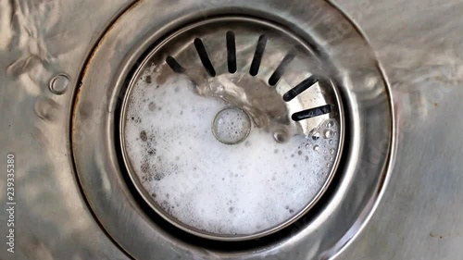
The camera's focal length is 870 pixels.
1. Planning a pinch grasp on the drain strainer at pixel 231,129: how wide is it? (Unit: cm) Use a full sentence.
A grasp on the drain strainer at pixel 231,129 requires a jaw opening of about 7.9 centimetres.
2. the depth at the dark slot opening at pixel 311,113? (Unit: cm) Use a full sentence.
The camera's distance to the dark slot opening at pixel 311,113 comes out to 30.8 centimetres.
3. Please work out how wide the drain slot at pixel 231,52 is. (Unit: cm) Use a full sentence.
The span of the drain slot at pixel 231,52 from edge to edge is 0.3 centimetres.
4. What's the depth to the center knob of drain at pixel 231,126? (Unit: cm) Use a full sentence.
The distance between the lens and the center knob of drain at pixel 231,126 is 31.2 centimetres.
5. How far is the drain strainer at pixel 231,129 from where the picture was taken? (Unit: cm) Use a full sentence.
The camera is separated from the drain strainer at pixel 231,129 by 31.2 centimetres.
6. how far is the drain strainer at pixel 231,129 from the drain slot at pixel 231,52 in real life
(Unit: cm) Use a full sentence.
In the real scene, the drain slot at pixel 231,52 and the drain strainer at pixel 231,129 are separated by 2.8 centimetres, point to point.
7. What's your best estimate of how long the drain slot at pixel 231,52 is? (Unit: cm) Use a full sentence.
The real-world length of the drain slot at pixel 231,52 comes to approximately 1.5 centimetres.
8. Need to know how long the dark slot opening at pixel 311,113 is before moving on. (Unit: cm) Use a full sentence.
The longest visible dimension of the dark slot opening at pixel 311,113 is 1.5 centimetres.
